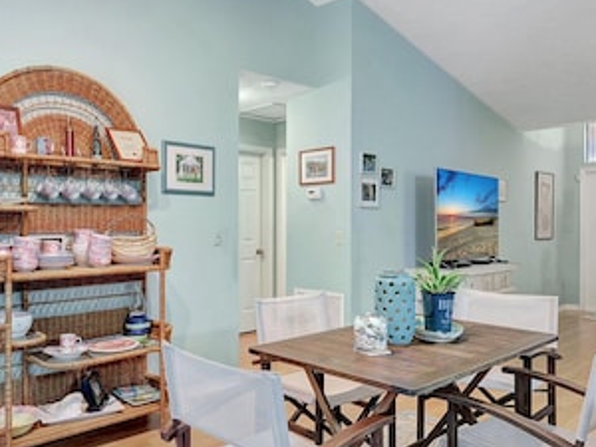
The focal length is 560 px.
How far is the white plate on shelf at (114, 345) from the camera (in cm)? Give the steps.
Edge pixels: (87, 348), (141, 341)
Actual span ≈ 29.0 cm
Span in pixels = sqrt((141 - 87)^2 + (348 - 341)^2) = 54 px
Depth = focal length * actual span / span in pixels = 560 * 29.0 / 54 = 300.7 cm
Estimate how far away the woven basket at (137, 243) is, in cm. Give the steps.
Edge pixels: (111, 241), (157, 241)
Actual span ≈ 24.4 cm
Span in pixels = 157 - 111 = 46 px
Depth = focal length * actual span / span in pixels = 560 * 24.4 / 46 = 297.0 cm
